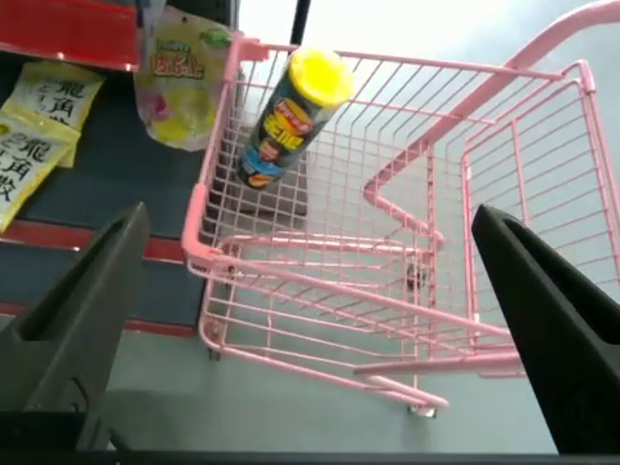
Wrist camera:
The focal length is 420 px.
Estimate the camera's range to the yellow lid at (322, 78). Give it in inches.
16.4 in.
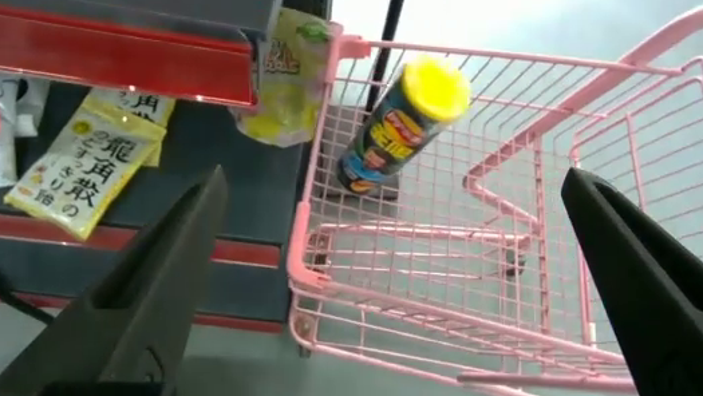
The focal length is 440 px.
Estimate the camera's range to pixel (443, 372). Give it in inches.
41.8 in.
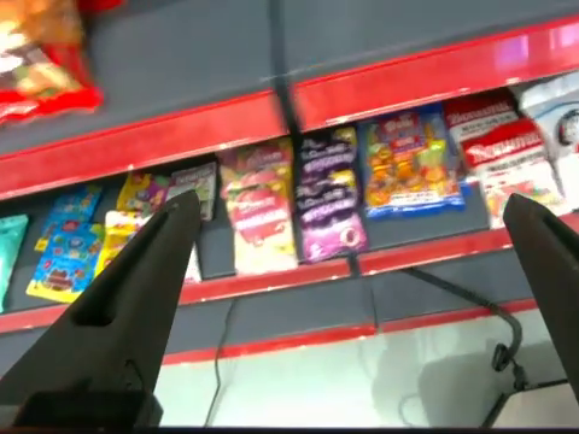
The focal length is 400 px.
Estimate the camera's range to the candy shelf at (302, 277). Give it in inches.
27.5 in.
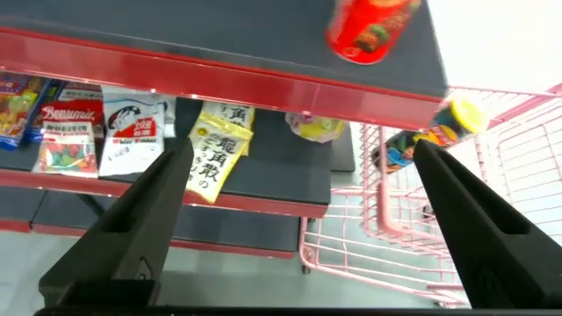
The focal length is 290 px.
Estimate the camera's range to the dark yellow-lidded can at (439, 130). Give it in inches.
18.3 in.
